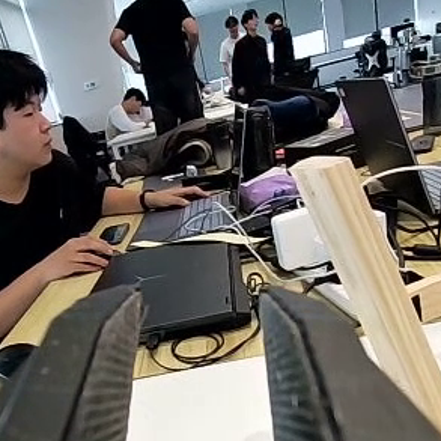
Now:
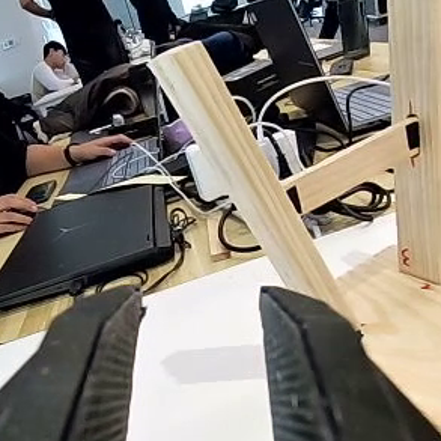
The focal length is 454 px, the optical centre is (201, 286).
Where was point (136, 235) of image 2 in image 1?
[214, 296]
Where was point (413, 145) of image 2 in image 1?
out of view
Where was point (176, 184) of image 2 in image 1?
[252, 245]
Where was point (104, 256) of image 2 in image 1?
[182, 313]
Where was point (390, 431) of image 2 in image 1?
on the gripper
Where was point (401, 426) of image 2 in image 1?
on the gripper
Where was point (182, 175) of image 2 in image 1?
[258, 237]
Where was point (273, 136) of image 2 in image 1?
hidden
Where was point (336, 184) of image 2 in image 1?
out of view
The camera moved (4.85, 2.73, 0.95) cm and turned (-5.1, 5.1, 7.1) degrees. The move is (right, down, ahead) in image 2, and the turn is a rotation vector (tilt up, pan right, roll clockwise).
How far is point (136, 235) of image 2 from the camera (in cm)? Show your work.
Match in image 1: (214, 296)
Lens distortion: small
Corrected for the turn = (214, 296) rotated by (5.1, -5.1, -7.1) degrees = (172, 256)
Shift in x = 172 - 136 = 36 px
Pixels from centre = 172 - 201 = -29 px
Depth = (focal length * move right - pixels from centre * move ahead) / shift = (454 * 4.85 - (-29) * 0.95) / 36 = (2201.9 - (-27.55)) / 36 = 2229.45 / 36 = 61.9 cm
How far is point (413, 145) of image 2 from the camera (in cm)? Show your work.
Match in image 1: out of view, so can't triangulate
Estimated depth ~ 30.2 cm
